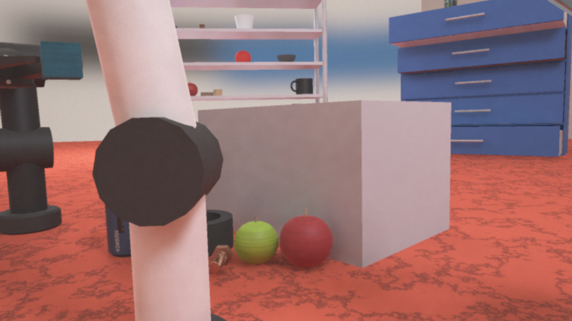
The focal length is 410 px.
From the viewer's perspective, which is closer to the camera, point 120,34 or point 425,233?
point 120,34

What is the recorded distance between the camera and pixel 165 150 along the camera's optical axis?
0.26m

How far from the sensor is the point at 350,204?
552mm

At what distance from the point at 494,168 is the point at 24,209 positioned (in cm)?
145.2

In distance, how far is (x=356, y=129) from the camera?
0.54 meters

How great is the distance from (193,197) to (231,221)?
0.39 meters

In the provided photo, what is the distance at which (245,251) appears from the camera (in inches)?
21.69

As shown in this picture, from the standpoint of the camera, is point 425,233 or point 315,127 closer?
point 315,127

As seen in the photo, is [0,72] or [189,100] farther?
[0,72]

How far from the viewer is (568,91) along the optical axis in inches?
76.92

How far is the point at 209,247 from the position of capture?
60.6 centimetres

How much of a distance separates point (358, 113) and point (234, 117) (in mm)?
262

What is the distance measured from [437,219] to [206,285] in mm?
498

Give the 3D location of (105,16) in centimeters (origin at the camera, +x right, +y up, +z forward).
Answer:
(-11.7, 9.3, 26.7)

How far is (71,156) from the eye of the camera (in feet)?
8.49

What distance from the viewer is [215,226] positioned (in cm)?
60.9

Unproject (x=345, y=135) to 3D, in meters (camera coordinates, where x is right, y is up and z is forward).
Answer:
(0.079, 0.033, 0.548)

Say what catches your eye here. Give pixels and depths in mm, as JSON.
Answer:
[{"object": "block", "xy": [61, 60], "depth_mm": 394}, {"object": "bolt", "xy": [220, 258], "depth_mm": 543}]
